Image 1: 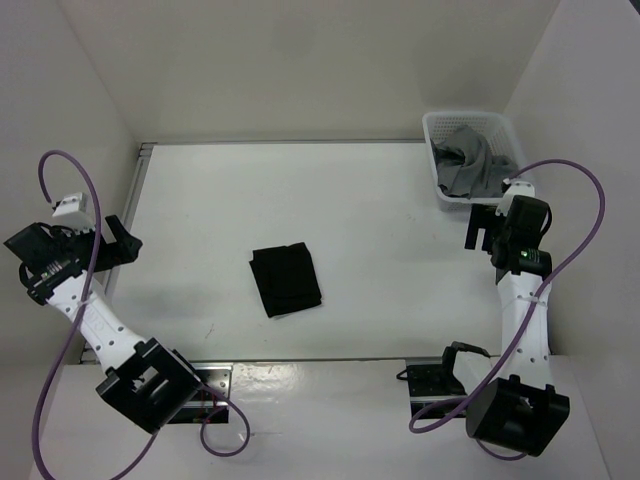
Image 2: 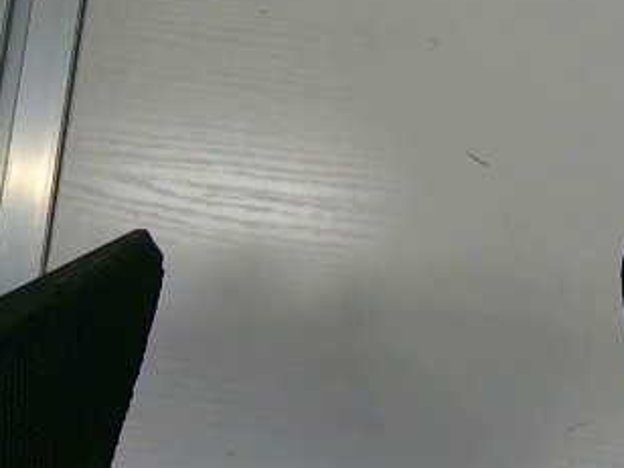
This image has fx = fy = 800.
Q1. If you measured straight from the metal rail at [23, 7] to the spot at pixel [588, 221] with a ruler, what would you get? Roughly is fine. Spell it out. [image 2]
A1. twenty-six centimetres

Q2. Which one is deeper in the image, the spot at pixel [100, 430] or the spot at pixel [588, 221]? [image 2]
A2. the spot at pixel [588, 221]

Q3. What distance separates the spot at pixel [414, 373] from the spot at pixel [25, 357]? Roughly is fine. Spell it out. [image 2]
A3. twenty-six centimetres

